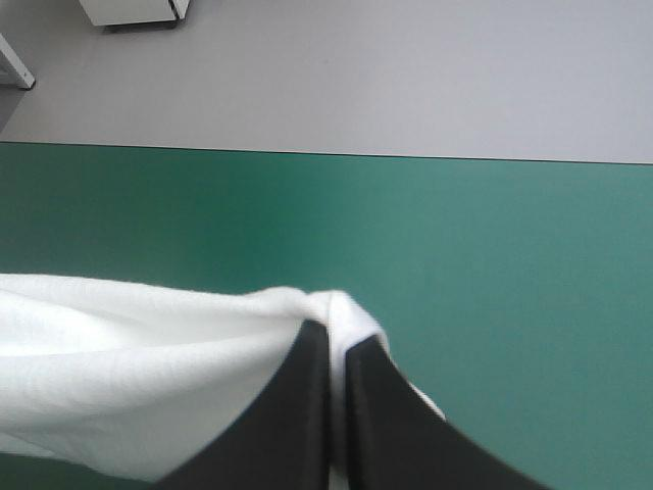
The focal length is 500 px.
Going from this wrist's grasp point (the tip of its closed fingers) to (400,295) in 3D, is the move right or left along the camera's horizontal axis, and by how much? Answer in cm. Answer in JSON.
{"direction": "right", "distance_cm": 7.9}

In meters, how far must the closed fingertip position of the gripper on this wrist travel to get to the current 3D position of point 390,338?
0.408

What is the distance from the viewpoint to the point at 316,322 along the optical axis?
11.5 cm

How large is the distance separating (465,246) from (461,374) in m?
0.141

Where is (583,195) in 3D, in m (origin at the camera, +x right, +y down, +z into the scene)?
(0.291, -0.029, 0.574)

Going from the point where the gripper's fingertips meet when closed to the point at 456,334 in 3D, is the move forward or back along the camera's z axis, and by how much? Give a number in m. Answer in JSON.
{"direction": "forward", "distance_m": 0.388}

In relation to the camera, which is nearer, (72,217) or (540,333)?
(540,333)

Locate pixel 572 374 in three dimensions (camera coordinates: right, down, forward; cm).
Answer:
(23.3, 14.4, 47.9)

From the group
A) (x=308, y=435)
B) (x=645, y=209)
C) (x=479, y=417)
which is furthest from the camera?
(x=645, y=209)

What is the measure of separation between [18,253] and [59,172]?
0.413 feet

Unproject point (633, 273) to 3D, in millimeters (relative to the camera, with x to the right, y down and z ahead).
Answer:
(315, 53, 522)

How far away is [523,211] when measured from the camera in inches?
22.58

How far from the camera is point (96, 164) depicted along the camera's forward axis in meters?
0.689

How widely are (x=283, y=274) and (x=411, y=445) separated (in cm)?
50.3

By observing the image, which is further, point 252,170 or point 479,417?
point 252,170

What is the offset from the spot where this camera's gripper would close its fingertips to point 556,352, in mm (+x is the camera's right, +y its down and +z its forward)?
(222, 95, 368)

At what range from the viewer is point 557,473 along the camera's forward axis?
43.6 cm

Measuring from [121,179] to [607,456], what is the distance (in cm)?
62.0

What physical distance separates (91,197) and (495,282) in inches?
20.02

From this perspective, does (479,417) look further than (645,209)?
No

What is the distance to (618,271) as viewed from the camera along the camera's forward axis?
0.525m

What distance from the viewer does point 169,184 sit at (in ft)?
2.158

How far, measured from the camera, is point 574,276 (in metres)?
0.528

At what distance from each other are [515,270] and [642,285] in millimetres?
121

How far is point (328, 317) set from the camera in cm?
11.5

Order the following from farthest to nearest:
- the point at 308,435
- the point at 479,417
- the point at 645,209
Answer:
the point at 645,209 → the point at 479,417 → the point at 308,435

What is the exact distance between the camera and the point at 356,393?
0.085 m
